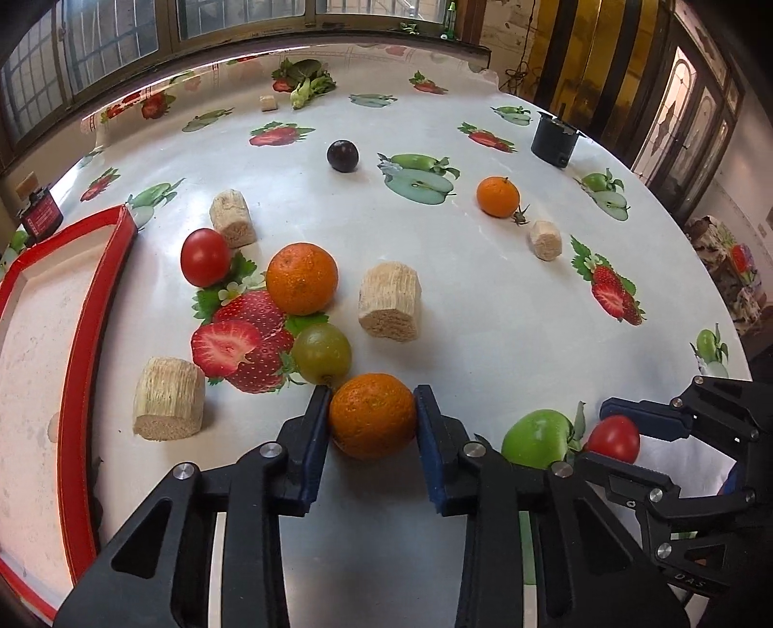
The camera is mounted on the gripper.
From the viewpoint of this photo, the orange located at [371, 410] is 99 millimeters away.
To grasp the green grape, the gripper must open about 25 millimeters.
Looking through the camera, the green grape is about 120 millimeters away.
